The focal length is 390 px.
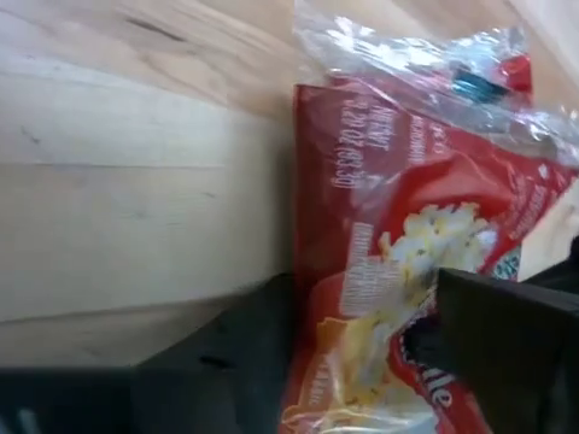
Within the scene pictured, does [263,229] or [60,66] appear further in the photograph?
[263,229]

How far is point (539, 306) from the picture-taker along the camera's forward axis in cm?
6.5

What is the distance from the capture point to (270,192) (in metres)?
0.108

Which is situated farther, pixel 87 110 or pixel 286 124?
pixel 286 124

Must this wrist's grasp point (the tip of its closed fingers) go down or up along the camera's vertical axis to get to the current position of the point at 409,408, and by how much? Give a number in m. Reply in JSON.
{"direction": "down", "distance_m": 0.039}

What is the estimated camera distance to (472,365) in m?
0.080

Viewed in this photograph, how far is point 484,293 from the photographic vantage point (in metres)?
0.078

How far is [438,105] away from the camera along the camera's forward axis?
110mm

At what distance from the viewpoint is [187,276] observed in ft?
0.308

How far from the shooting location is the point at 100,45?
7.4 cm

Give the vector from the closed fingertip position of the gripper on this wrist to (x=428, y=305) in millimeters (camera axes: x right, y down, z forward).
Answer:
(21, 6, 5)

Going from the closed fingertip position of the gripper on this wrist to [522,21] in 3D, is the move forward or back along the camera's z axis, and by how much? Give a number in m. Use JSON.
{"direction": "forward", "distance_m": 0.092}

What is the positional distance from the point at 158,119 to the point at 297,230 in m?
0.040

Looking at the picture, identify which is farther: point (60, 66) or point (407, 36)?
point (407, 36)

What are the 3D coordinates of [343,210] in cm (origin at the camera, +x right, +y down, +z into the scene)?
(1.3, -0.2, 8.9)

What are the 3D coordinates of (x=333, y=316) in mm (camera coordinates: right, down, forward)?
(11, 24, 93)

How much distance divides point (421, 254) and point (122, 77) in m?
0.080

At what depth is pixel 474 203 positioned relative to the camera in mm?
105

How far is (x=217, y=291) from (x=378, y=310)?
0.041m

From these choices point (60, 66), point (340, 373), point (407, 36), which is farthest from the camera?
point (407, 36)

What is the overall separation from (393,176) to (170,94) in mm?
53

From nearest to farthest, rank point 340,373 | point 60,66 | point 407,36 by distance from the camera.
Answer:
point 60,66 → point 340,373 → point 407,36

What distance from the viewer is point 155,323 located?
9.0 cm

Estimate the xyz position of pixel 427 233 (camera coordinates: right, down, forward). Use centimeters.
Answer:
(3.7, 0.4, 10.1)

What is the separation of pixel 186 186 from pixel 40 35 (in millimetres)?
36

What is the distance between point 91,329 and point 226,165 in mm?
45

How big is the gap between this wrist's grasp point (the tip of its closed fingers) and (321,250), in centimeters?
2.3
